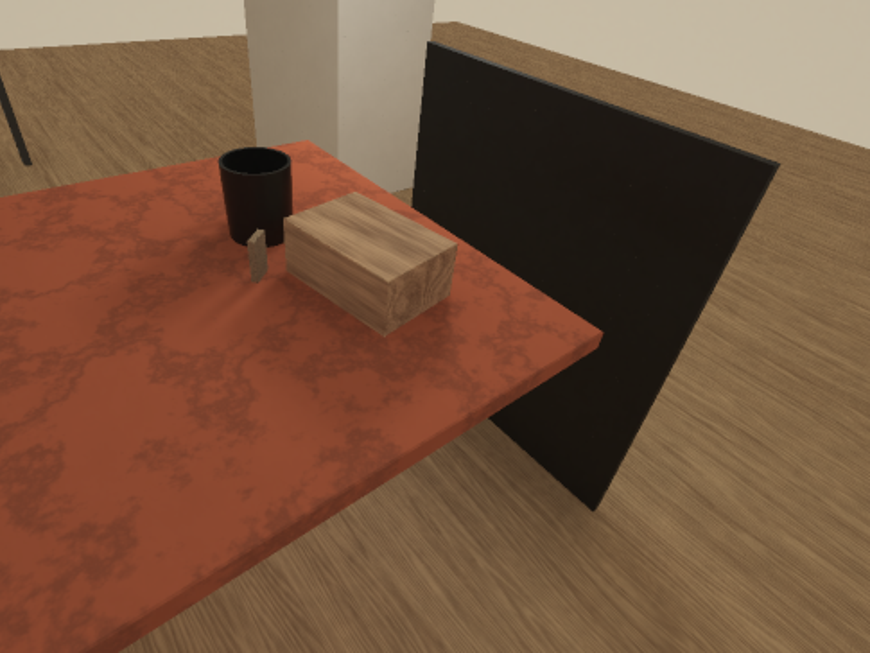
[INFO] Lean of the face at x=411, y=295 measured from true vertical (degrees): 0
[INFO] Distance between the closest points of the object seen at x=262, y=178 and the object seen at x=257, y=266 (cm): 5.3
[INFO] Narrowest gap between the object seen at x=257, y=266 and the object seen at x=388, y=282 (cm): 2.5
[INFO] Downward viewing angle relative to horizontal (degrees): 39
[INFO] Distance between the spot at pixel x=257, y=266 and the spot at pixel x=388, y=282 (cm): 20.1
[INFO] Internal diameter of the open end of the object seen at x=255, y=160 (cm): 8.9
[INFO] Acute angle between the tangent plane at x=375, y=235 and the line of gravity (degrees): 90
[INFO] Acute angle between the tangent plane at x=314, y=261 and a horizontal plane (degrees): 90
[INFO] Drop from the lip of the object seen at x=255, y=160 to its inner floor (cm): 11.1
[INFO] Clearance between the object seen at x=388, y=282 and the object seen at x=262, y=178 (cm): 5.9
